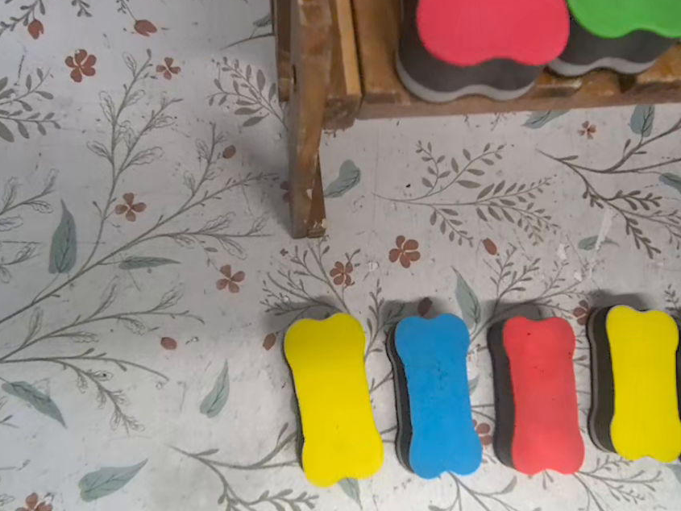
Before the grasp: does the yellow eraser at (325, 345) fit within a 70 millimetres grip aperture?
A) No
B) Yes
B)

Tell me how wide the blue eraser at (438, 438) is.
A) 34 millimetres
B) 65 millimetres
A)

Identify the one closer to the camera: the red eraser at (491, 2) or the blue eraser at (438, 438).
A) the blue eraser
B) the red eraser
B)

